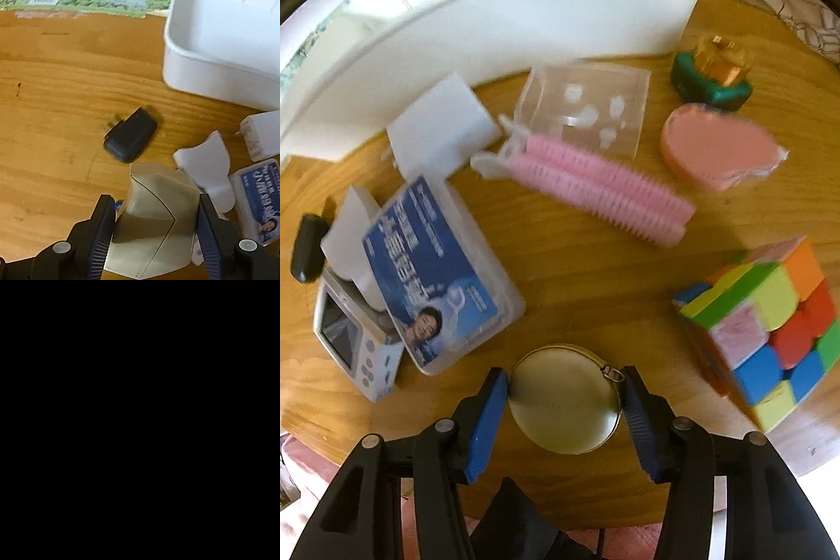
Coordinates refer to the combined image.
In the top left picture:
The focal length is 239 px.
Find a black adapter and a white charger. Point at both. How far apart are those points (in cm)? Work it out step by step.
Black adapter: at (131, 135), depth ≈ 25.2 cm
White charger: at (267, 135), depth ≈ 26.0 cm
Offset in the image plane ≈ 15.9 cm
Depth offset = 26.0 - 25.2 = 0.8 cm
Straight-line distance = √(offset in the image plane² + depth offset²) = √(15.9² + 0.8²) = 15.9 cm
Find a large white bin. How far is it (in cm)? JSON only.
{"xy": [265, 36], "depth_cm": 35.2}
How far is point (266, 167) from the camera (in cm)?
24.5
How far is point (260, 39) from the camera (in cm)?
34.7
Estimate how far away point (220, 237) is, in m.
0.078
